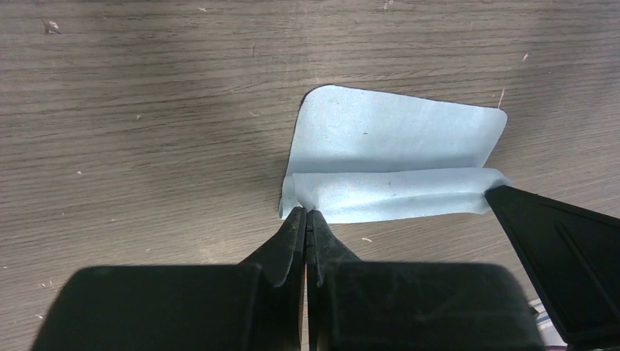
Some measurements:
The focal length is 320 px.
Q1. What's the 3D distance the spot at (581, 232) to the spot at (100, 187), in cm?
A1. about 22 centimeters

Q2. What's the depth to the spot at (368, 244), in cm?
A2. about 21 centimeters

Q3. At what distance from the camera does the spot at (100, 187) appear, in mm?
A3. about 128 millimeters

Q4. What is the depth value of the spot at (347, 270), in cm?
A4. about 3 centimeters

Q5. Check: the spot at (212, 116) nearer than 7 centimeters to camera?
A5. no

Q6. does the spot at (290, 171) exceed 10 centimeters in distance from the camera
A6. yes

